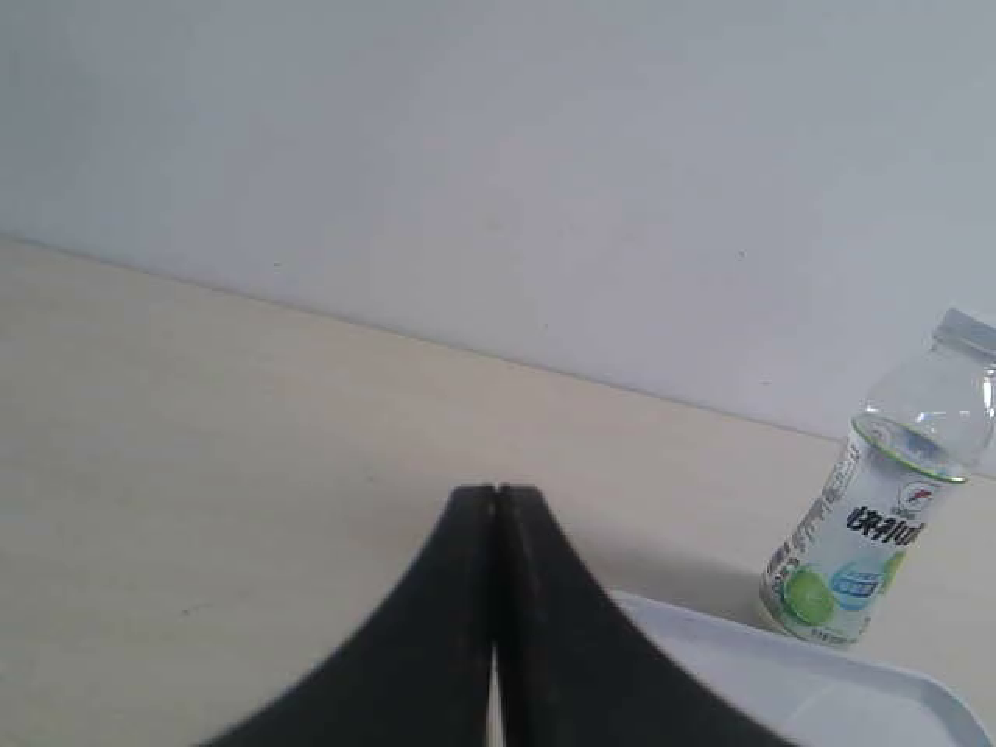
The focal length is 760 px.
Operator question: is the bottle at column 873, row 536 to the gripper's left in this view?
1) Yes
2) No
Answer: 2
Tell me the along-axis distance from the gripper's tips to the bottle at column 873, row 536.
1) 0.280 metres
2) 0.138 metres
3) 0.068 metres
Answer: 1
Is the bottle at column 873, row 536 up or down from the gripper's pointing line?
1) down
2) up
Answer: 1
